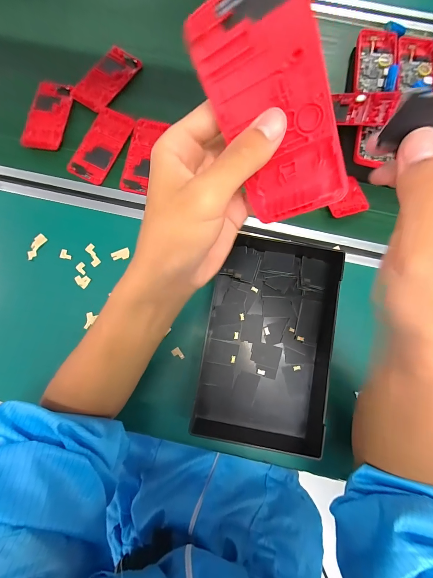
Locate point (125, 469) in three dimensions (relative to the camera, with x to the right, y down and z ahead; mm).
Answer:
(-140, 278, 407)

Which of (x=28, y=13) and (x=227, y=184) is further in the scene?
(x=28, y=13)

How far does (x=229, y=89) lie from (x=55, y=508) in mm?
329

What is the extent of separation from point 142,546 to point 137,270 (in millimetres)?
408

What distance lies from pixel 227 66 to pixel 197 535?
0.475 m

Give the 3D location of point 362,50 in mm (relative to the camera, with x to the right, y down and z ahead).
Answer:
(243, -396, 438)

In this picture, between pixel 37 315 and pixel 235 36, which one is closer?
pixel 235 36

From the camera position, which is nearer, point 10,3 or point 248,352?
point 248,352

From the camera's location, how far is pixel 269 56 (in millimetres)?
138

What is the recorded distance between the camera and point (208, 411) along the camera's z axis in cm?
35.7

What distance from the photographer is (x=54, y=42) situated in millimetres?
528

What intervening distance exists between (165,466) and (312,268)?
1.209 ft

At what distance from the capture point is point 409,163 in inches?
5.38

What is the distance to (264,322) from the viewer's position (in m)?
0.373

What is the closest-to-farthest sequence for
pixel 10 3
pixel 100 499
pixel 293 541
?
pixel 100 499
pixel 293 541
pixel 10 3

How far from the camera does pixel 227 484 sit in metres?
0.382

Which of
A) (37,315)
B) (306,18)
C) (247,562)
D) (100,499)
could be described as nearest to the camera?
(306,18)

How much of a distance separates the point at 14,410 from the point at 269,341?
293mm

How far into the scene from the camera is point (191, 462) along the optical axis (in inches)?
15.65

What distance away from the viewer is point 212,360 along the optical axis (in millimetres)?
368

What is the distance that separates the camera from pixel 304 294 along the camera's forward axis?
0.371 metres

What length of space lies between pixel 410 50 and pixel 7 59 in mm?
728

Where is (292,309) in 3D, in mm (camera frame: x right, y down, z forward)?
(107, 29, 371)
